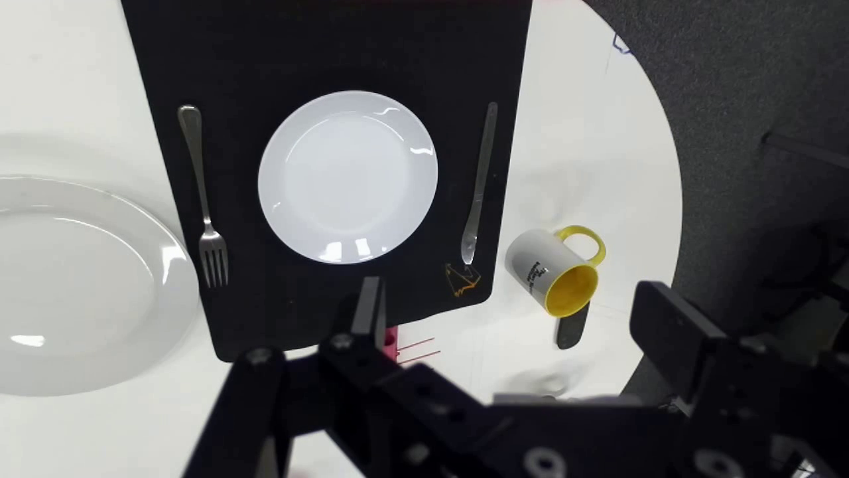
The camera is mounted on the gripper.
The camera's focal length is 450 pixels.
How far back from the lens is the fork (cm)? 46.1 cm
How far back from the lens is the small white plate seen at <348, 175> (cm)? 48.0 cm
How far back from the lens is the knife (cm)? 54.9 cm
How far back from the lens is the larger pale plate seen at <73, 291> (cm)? 43.3 cm
